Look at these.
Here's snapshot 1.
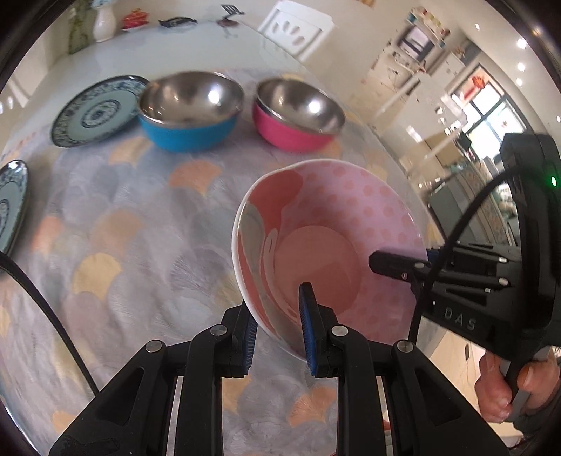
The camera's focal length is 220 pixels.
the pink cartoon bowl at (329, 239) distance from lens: 19.1 cm.
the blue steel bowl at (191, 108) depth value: 21.9 cm.
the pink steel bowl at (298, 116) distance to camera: 27.4 cm.
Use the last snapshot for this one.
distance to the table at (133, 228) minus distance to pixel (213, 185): -4.4 cm.
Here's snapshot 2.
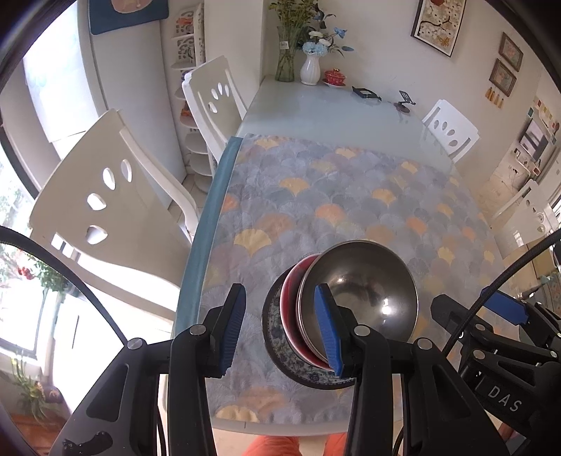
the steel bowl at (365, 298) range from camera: 20.6 cm.
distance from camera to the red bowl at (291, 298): 18.8 cm.
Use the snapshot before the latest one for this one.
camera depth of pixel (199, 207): 20.2 cm.
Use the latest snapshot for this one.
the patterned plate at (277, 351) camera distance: 22.6 cm.
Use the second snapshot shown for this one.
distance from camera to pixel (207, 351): 6.9 cm.
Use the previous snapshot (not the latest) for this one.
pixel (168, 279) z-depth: 16.7 cm.
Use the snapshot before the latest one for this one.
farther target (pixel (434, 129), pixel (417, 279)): Pixel (434, 129).
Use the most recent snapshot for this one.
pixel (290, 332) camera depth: 17.4 cm.
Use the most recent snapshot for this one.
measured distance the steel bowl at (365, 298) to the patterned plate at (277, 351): 11.7 cm.
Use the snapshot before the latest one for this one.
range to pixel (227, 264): 19.0 cm.
